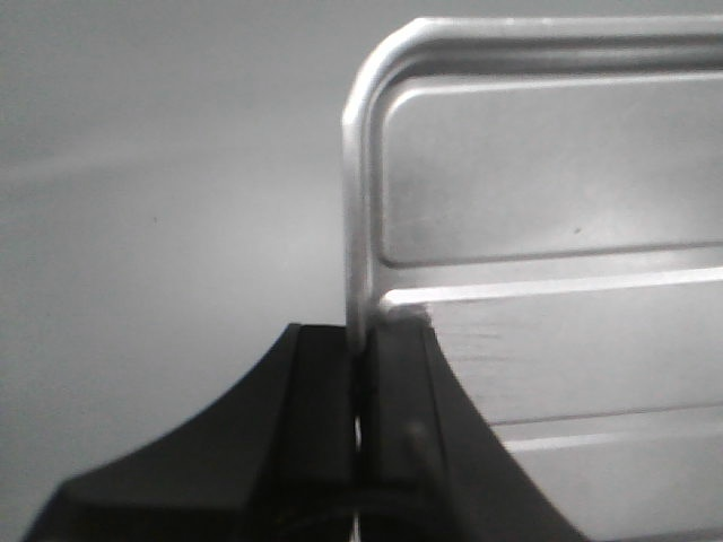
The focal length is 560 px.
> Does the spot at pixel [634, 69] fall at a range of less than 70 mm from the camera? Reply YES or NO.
NO
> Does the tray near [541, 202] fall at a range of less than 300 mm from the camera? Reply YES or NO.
YES
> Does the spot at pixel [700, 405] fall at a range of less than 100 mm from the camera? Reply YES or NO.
NO
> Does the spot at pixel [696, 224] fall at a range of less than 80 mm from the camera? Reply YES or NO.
NO
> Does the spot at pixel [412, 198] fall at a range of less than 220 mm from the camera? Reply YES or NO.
YES
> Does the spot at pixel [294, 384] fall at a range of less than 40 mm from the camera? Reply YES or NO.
NO
